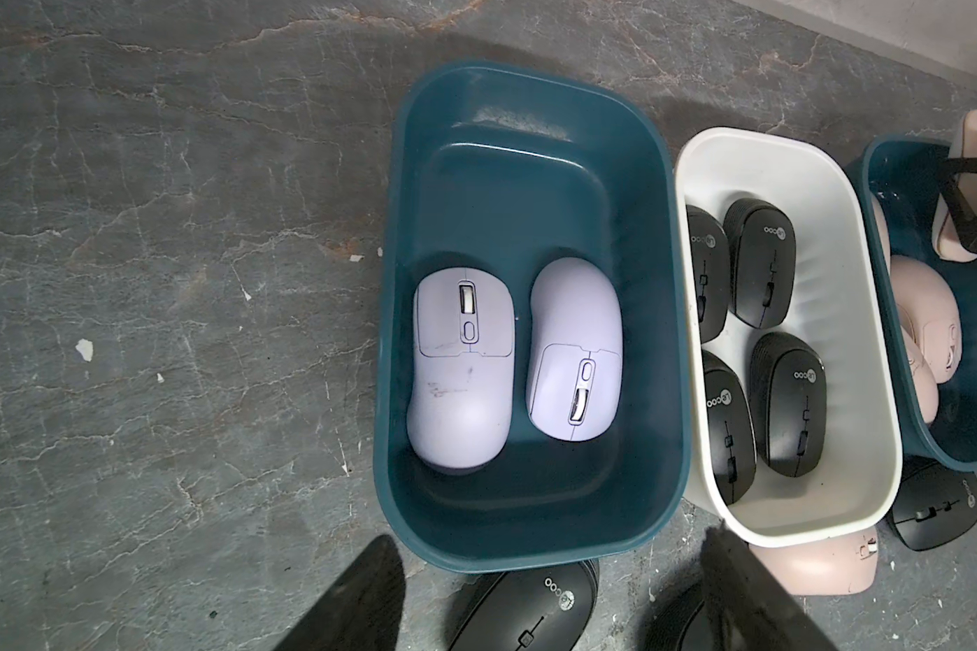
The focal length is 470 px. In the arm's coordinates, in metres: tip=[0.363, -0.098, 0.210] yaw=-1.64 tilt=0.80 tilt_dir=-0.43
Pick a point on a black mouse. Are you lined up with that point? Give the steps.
Black mouse: pixel (530, 609)
Where the gripper would land if lowered vertically: (439, 486)
Offset right in the picture ≈ 0.049 m
Offset up in the picture ≈ -0.059 m
Picture right, in the arm's axes = (cos(yaw), sin(yaw)) = (cos(-1.64), sin(-1.64)) = (-0.069, -0.998)
Picture up, in the arm's axes = (-sin(yaw), cos(yaw)) = (0.998, -0.069)
Move = offset right · picture right + offset up · picture up = 0.049 · (-0.069, -0.998) + (-0.059) · (0.998, -0.069) = (-0.062, -0.045) m
Goal = tip + move = (0.363, -0.098) + (-0.062, -0.045) = (0.301, -0.143) m
Distance to move = √((-0.062)² + (-0.045)²) = 0.077 m
Lined up (within 0.02 m)? 0.077 ≥ 0.02, so no
